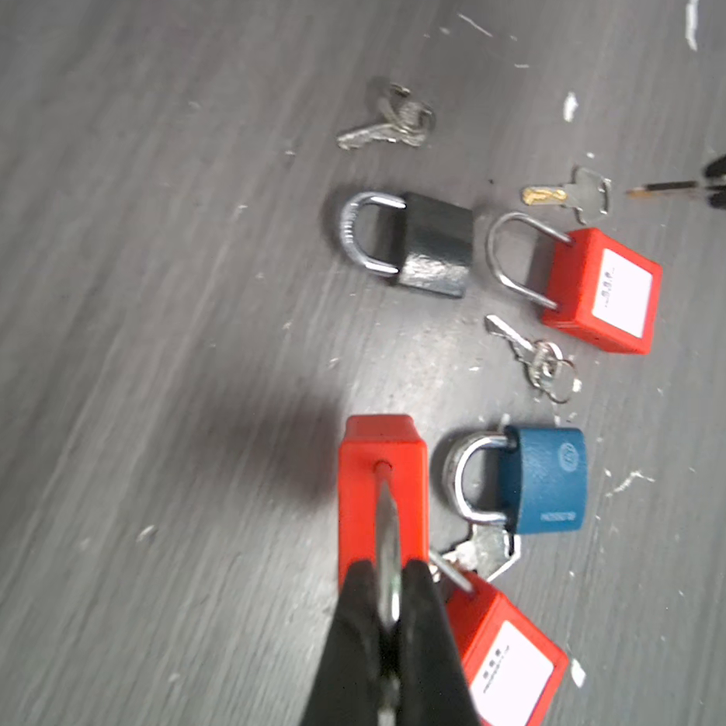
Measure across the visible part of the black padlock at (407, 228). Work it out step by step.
Real size ≈ 3.0 cm
Edges: (395, 283), (415, 194)
Apparent size = √((415 - 395)² + (283 - 194)²) = 91 px
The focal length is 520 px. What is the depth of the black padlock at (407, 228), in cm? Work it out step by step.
Depth = focal length · real size / apparent size = 520 · 3.0 / 91 = 17.1 cm
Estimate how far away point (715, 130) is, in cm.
28.7
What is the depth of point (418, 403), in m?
0.192
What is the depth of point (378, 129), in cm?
19.0
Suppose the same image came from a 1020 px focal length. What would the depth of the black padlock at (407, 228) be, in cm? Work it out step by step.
Depth = focal length · real size / apparent size = 1020 · 3.0 / 91 = 33.6 cm
